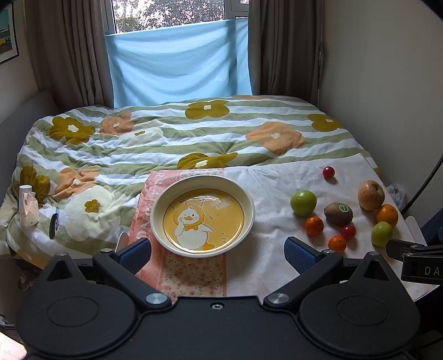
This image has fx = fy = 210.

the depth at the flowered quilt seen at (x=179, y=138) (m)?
0.993 m
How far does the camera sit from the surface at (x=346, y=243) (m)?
0.323 m
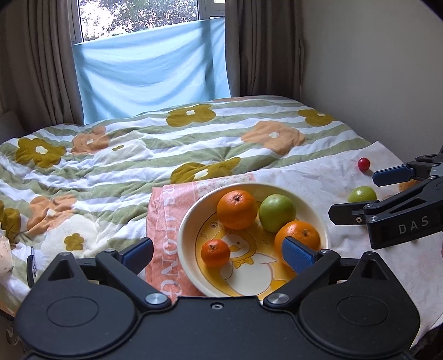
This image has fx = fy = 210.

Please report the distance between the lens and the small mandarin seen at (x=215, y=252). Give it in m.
0.237 m
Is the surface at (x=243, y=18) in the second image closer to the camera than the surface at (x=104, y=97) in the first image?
yes
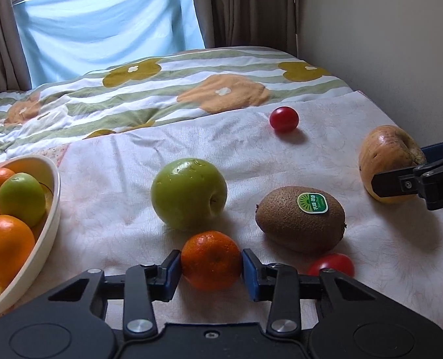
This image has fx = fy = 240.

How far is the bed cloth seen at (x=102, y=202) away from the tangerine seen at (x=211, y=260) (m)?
0.130 m
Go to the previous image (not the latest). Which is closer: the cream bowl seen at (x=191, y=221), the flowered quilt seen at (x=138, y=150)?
the cream bowl
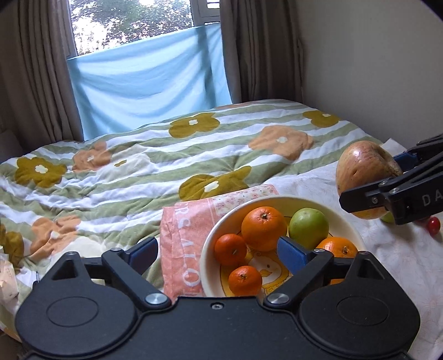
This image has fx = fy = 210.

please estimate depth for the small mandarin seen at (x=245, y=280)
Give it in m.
0.195 m
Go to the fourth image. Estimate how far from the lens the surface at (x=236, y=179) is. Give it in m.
0.656 m
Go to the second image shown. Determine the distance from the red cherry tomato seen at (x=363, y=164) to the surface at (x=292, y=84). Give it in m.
1.263 m
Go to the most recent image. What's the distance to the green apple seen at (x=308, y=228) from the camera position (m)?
0.220 m
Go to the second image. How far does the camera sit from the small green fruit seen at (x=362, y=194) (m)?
0.274 m
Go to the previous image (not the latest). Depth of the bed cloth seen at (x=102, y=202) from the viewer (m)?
0.204 m
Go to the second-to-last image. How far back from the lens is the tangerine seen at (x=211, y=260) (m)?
0.129 m
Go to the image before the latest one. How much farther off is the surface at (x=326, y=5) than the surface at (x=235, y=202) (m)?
0.657 m
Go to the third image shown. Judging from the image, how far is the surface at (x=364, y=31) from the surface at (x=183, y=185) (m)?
1.019 m
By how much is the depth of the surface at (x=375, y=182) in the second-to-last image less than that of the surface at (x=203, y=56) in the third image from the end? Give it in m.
1.099 m
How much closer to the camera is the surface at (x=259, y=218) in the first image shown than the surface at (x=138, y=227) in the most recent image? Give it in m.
0.167 m
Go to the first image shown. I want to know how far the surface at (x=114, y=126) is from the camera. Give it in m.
1.123 m
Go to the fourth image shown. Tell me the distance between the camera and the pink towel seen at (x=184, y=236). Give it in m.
0.281 m
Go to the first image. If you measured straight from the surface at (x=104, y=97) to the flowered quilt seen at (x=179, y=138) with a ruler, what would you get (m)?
0.950 m
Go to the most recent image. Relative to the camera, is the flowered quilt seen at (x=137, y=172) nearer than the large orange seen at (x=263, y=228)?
no
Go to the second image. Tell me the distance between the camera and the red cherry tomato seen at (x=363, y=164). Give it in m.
0.380 m
